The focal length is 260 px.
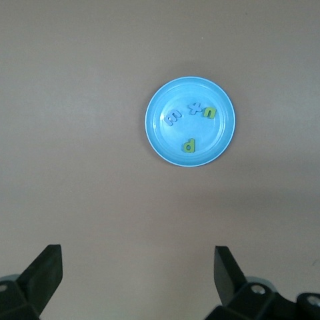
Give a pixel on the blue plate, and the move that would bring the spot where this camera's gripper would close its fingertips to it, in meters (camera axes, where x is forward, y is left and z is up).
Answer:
[217,144], offset (0.428, -0.145, 0.100)

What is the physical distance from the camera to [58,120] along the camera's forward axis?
1.998ft

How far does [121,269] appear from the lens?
0.647 meters

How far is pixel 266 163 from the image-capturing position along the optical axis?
1.984 ft

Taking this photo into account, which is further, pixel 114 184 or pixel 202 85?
pixel 114 184

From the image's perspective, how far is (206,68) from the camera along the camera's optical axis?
58.5 centimetres

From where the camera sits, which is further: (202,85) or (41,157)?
(41,157)

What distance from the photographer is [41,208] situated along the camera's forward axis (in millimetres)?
636

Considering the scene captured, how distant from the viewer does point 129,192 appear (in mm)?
623

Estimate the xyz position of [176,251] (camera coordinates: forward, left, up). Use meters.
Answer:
(0.636, -0.040, -0.227)

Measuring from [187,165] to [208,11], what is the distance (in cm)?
34.3

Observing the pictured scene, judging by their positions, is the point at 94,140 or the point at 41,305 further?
the point at 94,140

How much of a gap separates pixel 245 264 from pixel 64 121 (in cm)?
56.2

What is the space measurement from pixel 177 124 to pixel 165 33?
20.5cm

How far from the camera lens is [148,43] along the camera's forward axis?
0.582 meters

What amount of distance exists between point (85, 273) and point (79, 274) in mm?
17

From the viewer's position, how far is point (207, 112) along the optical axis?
23.10 inches

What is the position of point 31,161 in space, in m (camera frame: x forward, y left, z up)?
(0.623, 0.314, -0.004)
